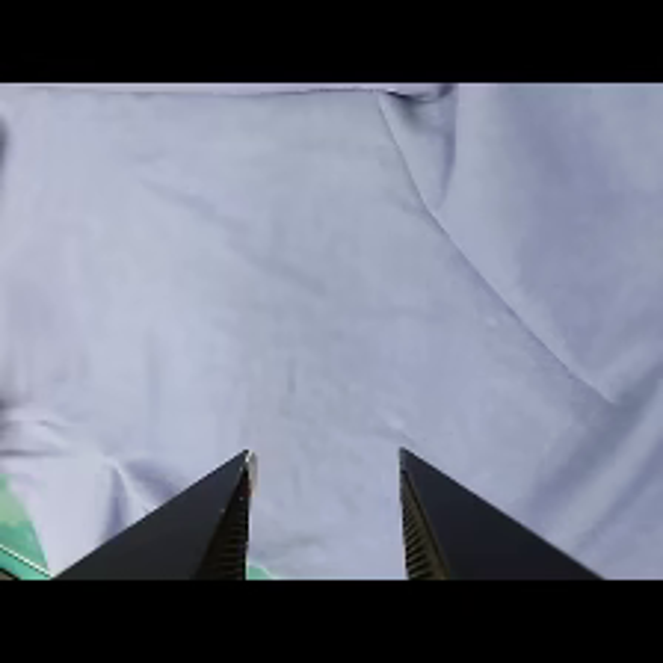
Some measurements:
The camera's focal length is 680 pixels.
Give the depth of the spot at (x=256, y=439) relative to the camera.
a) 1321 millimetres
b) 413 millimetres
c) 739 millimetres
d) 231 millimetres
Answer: b
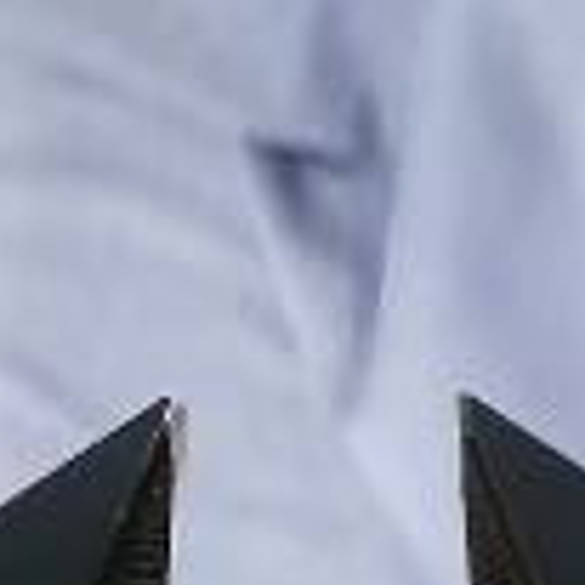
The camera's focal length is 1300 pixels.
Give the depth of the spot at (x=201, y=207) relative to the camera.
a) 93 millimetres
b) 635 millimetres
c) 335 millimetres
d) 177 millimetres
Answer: c
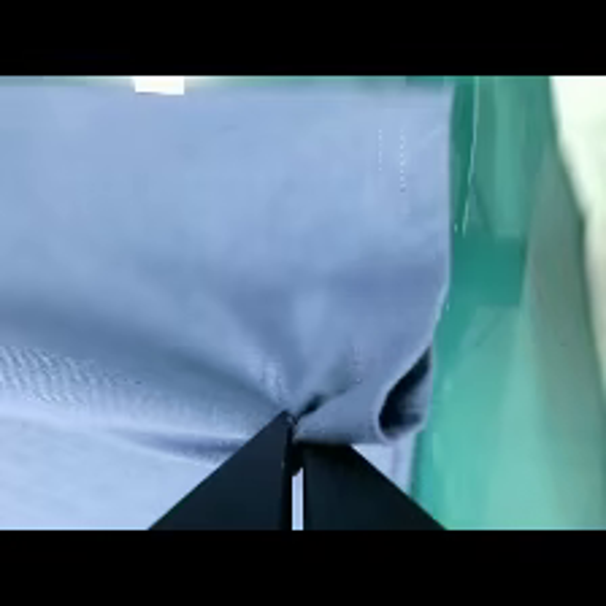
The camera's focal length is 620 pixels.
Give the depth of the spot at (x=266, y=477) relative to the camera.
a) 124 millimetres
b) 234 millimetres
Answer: a
